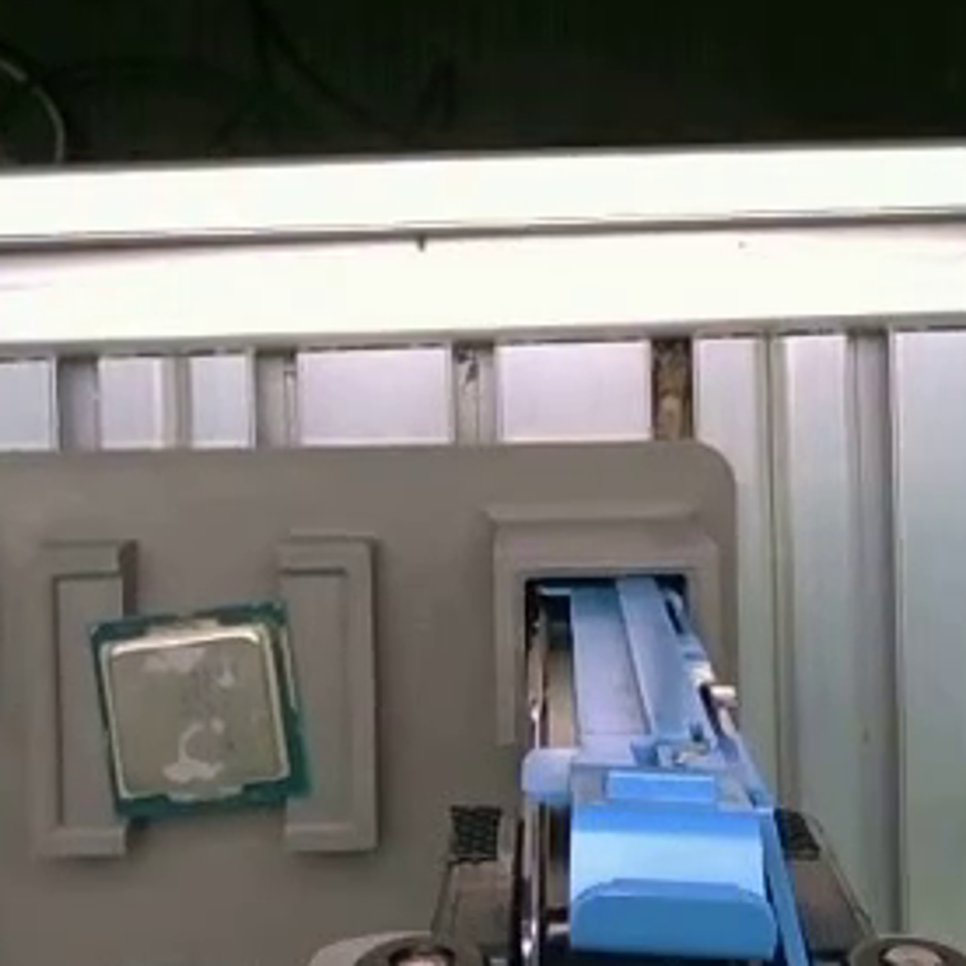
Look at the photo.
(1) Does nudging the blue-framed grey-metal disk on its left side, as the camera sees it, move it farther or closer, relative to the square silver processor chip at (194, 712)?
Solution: Farther
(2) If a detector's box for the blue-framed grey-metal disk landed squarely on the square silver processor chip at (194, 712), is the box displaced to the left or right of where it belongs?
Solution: Left
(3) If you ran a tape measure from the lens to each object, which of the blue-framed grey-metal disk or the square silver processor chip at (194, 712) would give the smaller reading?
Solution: The blue-framed grey-metal disk
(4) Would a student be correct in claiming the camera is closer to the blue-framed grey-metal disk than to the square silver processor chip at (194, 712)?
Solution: Yes
